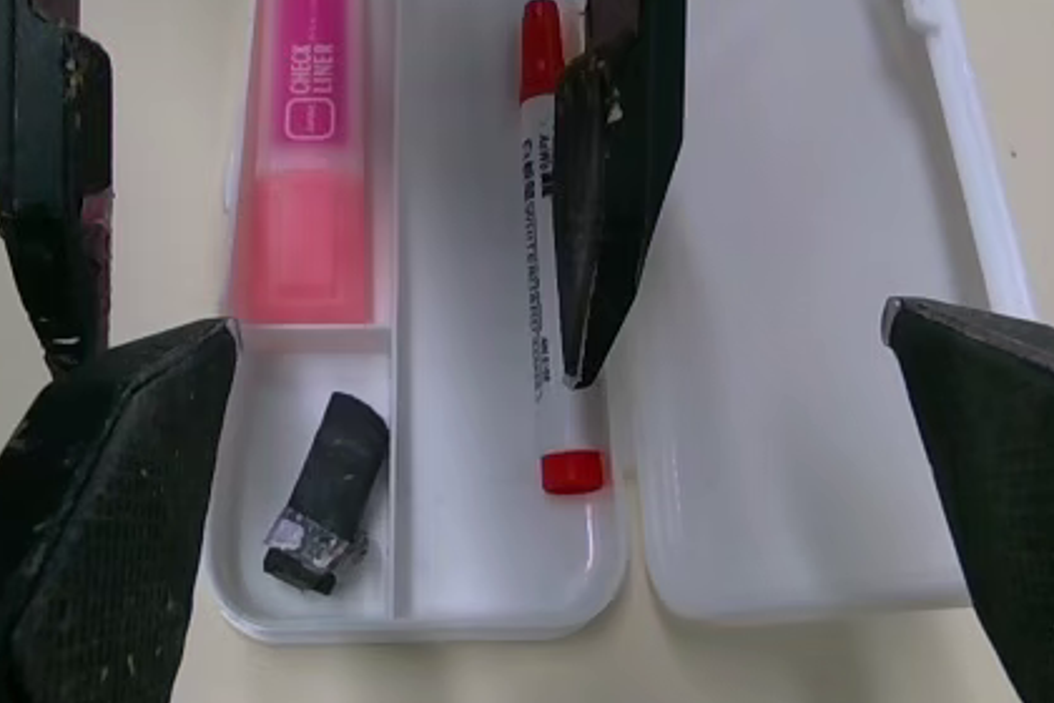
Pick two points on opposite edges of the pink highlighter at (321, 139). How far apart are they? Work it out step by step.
Actual span ≈ 2.7 cm
Opposite edges: (247, 139), (365, 139)
Span in the image = 365 - 247 = 118 px
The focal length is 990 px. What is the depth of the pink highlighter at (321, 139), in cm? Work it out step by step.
Depth = focal length · actual span / span in the image = 990 · 2.7 / 118 = 22.7 cm
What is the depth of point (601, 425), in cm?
21.8
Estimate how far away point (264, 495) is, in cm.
20.9
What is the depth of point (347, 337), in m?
0.222
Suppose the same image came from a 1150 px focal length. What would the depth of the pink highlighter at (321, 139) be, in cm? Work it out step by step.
Depth = focal length · actual span / span in the image = 1150 · 2.7 / 118 = 26.3 cm
